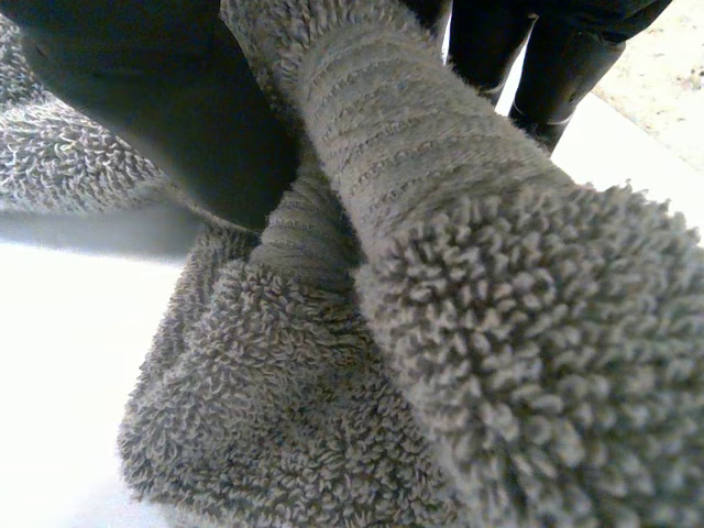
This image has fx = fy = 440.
Operator: does the camera sit more than 1000 millimeters from the spot at (673, 94)
Write 1 for yes and 0 for no.
Robot: 0
Operator: does the camera sit more than 250 millimeters from the spot at (623, 103)
Write 1 for yes and 0 for no.
Robot: 1
Operator: does the camera sit more than 300 millimeters from the spot at (693, 101)
Write 1 for yes and 0 for no.
Robot: 1
